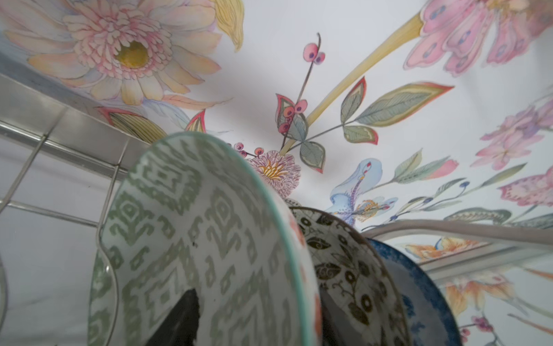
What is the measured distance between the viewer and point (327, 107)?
0.745ft

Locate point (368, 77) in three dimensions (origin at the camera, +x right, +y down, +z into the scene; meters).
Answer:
(0.079, -0.078, 0.210)

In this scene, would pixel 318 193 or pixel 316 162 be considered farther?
pixel 318 193

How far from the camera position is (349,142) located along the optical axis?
26.7 cm

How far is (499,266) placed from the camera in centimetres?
48.4

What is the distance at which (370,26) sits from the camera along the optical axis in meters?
0.18

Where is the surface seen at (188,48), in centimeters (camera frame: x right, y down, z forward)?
(-6.6, -8.6, 16.3)

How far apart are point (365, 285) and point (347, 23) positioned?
0.548ft

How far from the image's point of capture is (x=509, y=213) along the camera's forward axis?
16.52 inches

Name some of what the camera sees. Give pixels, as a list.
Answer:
- green bowl (189, 206)

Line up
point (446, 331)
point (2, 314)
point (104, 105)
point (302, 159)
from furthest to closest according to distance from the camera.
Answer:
point (302, 159) > point (104, 105) > point (446, 331) > point (2, 314)

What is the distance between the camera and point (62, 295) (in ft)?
0.39

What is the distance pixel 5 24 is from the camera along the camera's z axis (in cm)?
13.0

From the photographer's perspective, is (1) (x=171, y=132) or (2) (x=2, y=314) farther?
(1) (x=171, y=132)

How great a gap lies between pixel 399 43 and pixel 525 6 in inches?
3.38

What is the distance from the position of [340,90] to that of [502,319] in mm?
532

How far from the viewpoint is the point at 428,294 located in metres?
0.17

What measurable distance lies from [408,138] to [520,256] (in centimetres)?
38.7
